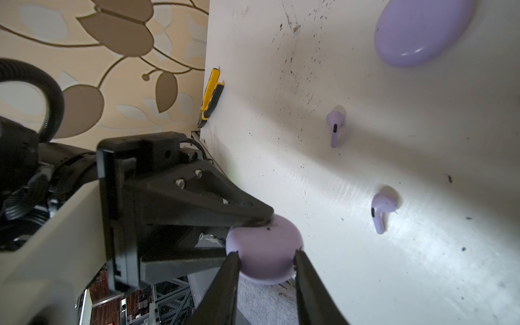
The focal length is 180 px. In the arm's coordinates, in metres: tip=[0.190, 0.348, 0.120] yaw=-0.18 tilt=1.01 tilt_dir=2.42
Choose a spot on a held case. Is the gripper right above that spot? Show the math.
Held case: at (265, 241)
Where the gripper would land: (264, 261)
Offset right in the image ≈ -0.008 m
Offset up in the image ≈ 0.005 m
Image right, in the arm's axes = (cos(yaw), sin(yaw)) = (cos(-0.18), sin(-0.18)) = (0.984, -0.179)
Image up, in the arm's axes = (-sin(yaw), cos(yaw)) = (0.179, 0.984)
Move = offset right · image right + offset up · image up = -0.008 · (0.984, -0.179) + 0.005 · (0.179, 0.984) = (-0.007, 0.006) m
Goal = tip + move = (0.190, 0.348) + (-0.007, 0.006) = (0.183, 0.354) m
Length of the move = √((-0.007)² + 0.006²) = 0.009 m
Lined up (within 0.02 m)? 0.009 < 0.02, so yes
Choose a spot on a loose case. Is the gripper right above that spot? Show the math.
Loose case: at (422, 31)
Where the gripper would land: (264, 261)
Offset right in the image ≈ 0.043 m
Offset up in the image ≈ 0.122 m
Image right, in the arm's axes = (cos(yaw), sin(yaw)) = (cos(-0.18), sin(-0.18)) = (0.984, -0.179)
Image up, in the arm's axes = (-sin(yaw), cos(yaw)) = (0.179, 0.984)
Move = offset right · image right + offset up · image up = 0.043 · (0.984, -0.179) + 0.122 · (0.179, 0.984) = (0.064, 0.112) m
Goal = tip + move = (0.190, 0.348) + (0.064, 0.112) = (0.254, 0.460) m
Length of the move = √(0.064² + 0.112²) = 0.129 m
Lined up (within 0.02 m)? 0.129 ≥ 0.02, so no
